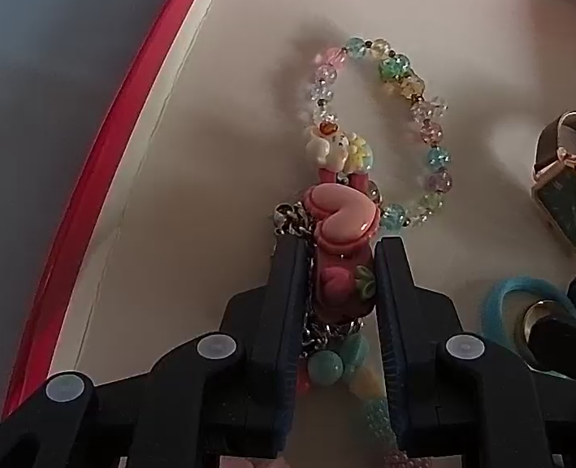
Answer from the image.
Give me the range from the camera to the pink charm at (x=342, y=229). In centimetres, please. It's 12.5 cm away.
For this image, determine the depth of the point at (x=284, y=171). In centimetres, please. About 15.6 cm from the camera.
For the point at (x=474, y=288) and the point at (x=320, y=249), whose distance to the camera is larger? the point at (x=474, y=288)
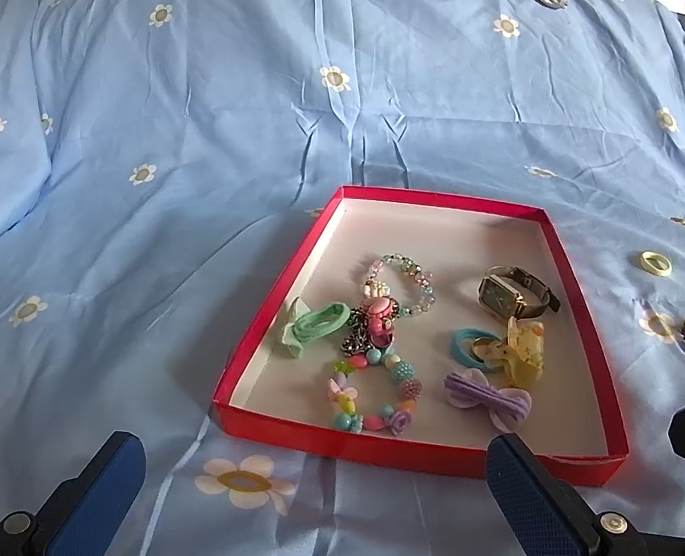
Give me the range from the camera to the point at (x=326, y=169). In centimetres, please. It's 55.3 cm away.
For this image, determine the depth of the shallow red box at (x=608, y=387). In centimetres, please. About 19.0 cm from the camera.
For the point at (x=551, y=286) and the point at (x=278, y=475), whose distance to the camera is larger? the point at (x=551, y=286)
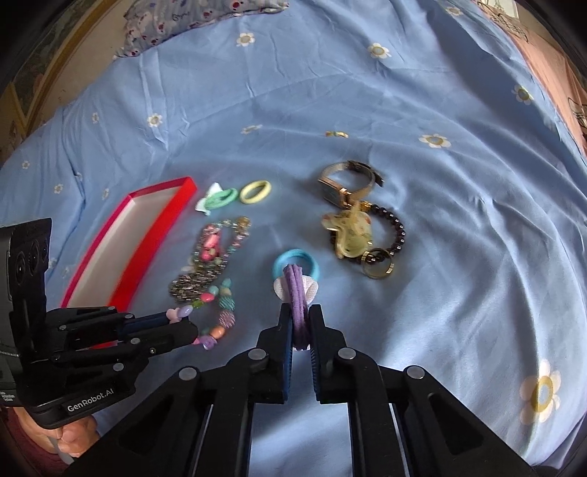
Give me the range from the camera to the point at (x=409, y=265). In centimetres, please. It's 14.7 cm away.
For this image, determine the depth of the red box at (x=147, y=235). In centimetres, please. About 24.3 cm from the camera.
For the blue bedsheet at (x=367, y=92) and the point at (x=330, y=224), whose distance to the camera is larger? the blue bedsheet at (x=367, y=92)
